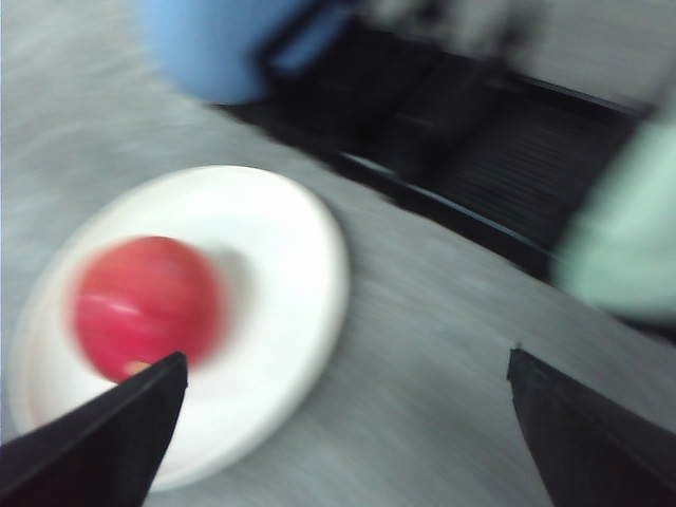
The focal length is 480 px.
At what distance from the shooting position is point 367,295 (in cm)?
28.1

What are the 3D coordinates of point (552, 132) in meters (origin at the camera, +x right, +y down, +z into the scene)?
(0.126, -0.074, 0.295)

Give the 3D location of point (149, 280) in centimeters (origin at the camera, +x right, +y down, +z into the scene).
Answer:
(-10.3, 1.5, 24.8)

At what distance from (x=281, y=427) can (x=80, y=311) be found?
4.73 inches

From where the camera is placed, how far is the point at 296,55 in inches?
13.20

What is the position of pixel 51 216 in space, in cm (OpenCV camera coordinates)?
(-24.0, -2.9, 38.9)

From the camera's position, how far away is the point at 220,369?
0.927 ft

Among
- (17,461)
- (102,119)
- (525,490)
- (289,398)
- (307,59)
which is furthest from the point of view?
(102,119)

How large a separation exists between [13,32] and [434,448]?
2.206ft

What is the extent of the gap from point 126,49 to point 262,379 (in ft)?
1.295

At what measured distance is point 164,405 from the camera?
0.360ft

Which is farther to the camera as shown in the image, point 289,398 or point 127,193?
point 127,193

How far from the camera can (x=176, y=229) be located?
33.8 cm

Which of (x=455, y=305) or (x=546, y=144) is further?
(x=546, y=144)

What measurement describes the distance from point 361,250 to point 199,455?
144 millimetres

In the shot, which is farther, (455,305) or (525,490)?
(455,305)

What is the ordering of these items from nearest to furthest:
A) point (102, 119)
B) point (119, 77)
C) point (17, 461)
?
point (17, 461)
point (102, 119)
point (119, 77)

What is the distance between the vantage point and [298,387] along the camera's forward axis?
24.5 cm

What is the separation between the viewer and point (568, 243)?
242 mm

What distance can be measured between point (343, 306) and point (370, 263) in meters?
0.032

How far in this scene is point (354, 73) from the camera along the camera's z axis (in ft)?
1.137

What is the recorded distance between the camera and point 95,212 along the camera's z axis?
37.7cm

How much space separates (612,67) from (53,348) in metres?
0.404
